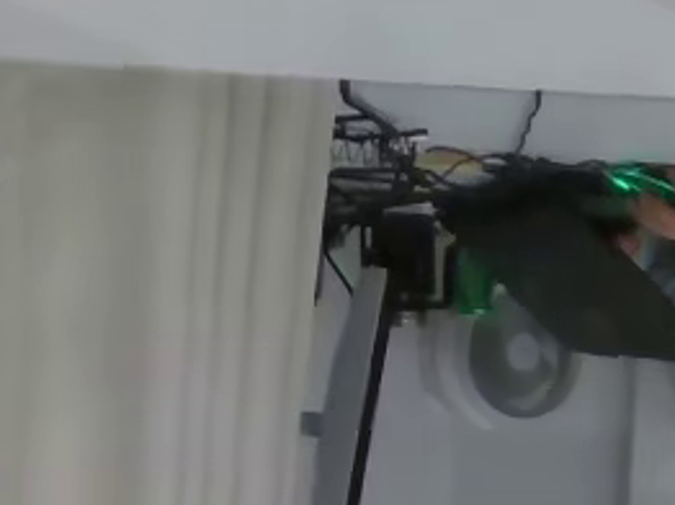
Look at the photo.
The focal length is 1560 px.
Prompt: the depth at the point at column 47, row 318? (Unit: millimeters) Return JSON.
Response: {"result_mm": 737}

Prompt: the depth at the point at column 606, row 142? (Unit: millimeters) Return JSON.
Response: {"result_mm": 1441}

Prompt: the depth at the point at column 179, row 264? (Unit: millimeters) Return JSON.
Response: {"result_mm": 745}

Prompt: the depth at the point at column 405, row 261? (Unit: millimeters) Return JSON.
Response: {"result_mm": 2161}

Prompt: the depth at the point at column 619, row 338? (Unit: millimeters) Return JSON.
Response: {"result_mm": 1873}

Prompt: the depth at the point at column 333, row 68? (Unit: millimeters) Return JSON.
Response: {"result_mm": 679}

